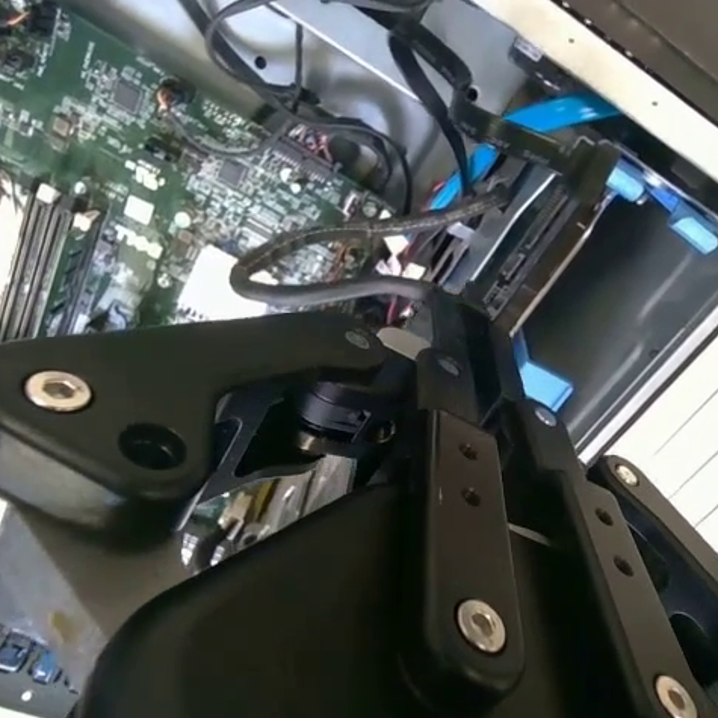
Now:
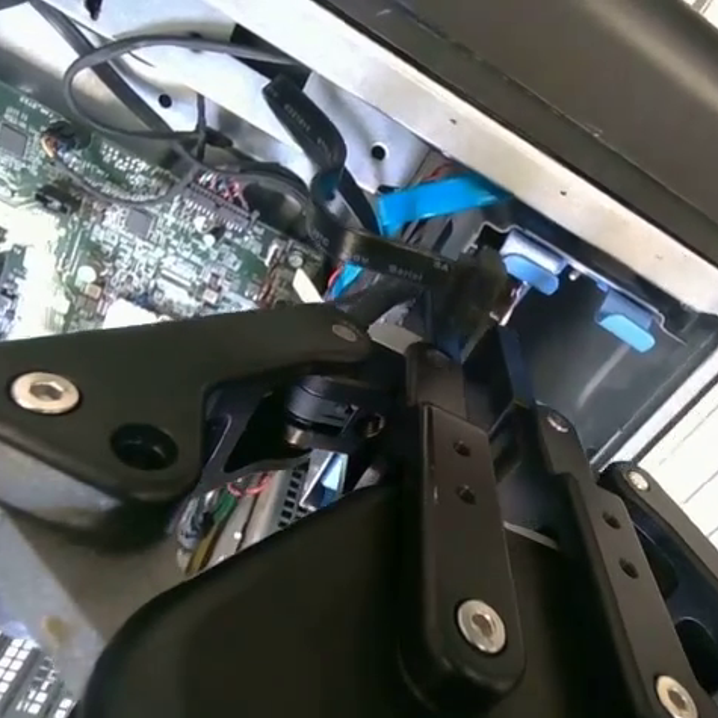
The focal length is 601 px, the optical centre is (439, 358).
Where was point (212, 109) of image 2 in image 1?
[306, 68]
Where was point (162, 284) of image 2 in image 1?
[247, 232]
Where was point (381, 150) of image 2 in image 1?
[474, 92]
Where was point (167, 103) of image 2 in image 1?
[262, 64]
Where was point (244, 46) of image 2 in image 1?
out of view
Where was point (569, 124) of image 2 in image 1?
[664, 44]
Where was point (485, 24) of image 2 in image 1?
out of view
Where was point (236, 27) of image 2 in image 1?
out of view
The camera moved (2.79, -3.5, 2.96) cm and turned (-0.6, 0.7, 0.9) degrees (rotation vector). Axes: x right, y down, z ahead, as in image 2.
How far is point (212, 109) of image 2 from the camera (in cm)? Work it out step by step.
Match in image 1: (306, 68)
Lens distortion: small
Corrected for the turn = (306, 68) rotated by (0.6, -0.7, -0.9) degrees = (293, 62)
Shift in x = 293 − 212 = 81 px
Pixels from centre = 293 − 439 = -146 px
Depth = (focal length × move right − pixels from centre × move ahead) / shift = (601 × 2.79 − (-146) × 2.96) / 81 = (1676.79 − (-432.16)) / 81 = 2108.95 / 81 = 26.0 cm
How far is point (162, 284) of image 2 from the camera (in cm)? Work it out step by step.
Match in image 1: (247, 232)
Lens distortion: small
Corrected for the turn = (247, 232) rotated by (0.6, -0.7, -0.9) degrees = (236, 228)
Shift in x = 236 − 162 = 74 px
Pixels from centre = 236 − 439 = -203 px
Depth = (focal length × move right − pixels from centre × move ahead) / shift = (601 × 2.79 − (-203) × 2.96) / 74 = (1676.79 − (-600.88)) / 74 = 2277.67 / 74 = 30.8 cm
